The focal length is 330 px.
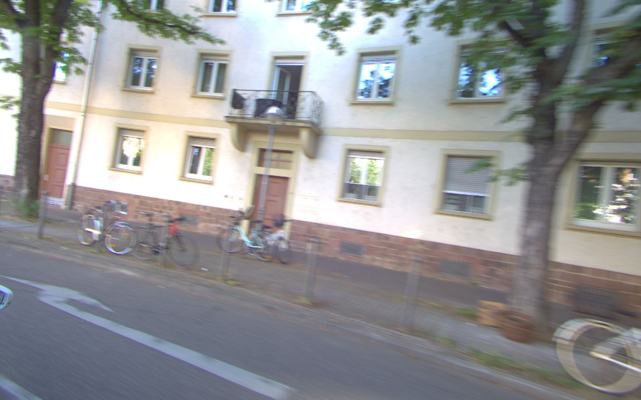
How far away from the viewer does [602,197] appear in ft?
26.2

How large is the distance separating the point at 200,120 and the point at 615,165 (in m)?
12.4

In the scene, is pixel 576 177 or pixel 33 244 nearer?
pixel 33 244

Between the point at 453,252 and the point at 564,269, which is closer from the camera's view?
the point at 564,269

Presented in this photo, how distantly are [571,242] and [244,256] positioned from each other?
7938 mm

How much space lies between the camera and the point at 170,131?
12452 millimetres

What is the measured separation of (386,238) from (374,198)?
1.28m

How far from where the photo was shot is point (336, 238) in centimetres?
1041

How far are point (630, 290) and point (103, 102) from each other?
1726cm

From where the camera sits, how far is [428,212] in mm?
9389

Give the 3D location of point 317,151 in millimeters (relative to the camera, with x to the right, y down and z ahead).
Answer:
(-157, -1833, 10923)

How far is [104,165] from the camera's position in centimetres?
1285

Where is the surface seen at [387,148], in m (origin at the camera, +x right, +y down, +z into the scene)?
(1.98, -1.76, 10.00)

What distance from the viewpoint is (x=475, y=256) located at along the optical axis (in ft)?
28.6

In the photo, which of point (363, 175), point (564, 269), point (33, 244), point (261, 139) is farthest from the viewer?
point (261, 139)

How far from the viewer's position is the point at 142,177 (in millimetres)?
12564

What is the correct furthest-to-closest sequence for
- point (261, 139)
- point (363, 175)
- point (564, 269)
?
1. point (261, 139)
2. point (363, 175)
3. point (564, 269)

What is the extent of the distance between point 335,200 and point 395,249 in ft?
7.92

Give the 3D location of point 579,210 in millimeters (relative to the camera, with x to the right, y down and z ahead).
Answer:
(6392, 30, 8173)

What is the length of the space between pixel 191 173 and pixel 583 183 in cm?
1223

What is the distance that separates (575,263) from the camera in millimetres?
7680

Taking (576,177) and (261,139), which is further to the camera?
(261,139)

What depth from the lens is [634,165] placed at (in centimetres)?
741
